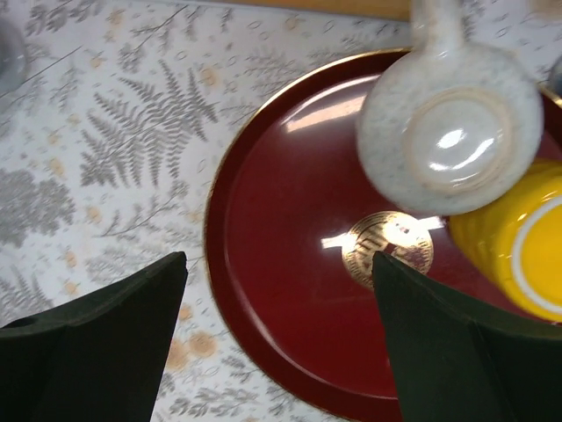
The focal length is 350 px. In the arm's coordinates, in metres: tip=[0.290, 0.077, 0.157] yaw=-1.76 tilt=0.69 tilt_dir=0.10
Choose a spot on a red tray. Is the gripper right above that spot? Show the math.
Red tray: pixel (297, 219)
Spot straight below the gripper: (319, 201)
Gap right in the image ≈ -0.018 m
Gap up in the image ≈ -0.016 m
Image right, in the arm's axes = (cos(yaw), sin(yaw)) = (cos(-1.76), sin(-1.76)) = (-0.188, -0.982)
Image up, in the arm's axes = (-sin(yaw), cos(yaw)) = (0.982, -0.188)
Move = gap right * image right + gap up * image up = -0.018 * (-0.188, -0.982) + (-0.016) * (0.982, -0.188) = (-0.012, 0.021) m
Goal = tip + move = (0.290, 0.077) + (-0.012, 0.021) = (0.278, 0.098) m
Distance to move = sqrt((-0.012)^2 + 0.021^2) = 0.024 m
Lined up (within 0.02 m)? 0.024 >= 0.02, so no
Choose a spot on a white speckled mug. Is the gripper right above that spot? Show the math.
White speckled mug: pixel (450, 127)
Spot straight below the gripper: (319, 201)
Gap right in the image ≈ 0.074 m
Gap up in the image ≈ 0.057 m
Image right, in the arm's axes = (cos(yaw), sin(yaw)) = (cos(-1.76), sin(-1.76)) = (-0.188, -0.982)
Image up, in the arm's axes = (-sin(yaw), cos(yaw)) = (0.982, -0.188)
Move = gap right * image right + gap up * image up = 0.074 * (-0.188, -0.982) + 0.057 * (0.982, -0.188) = (0.042, -0.083) m
Goal = tip + move = (0.290, 0.077) + (0.042, -0.083) = (0.332, -0.006) m
Distance to move = sqrt(0.042^2 + (-0.083)^2) = 0.093 m
Lined up (within 0.02 m)? 0.093 >= 0.02, so no
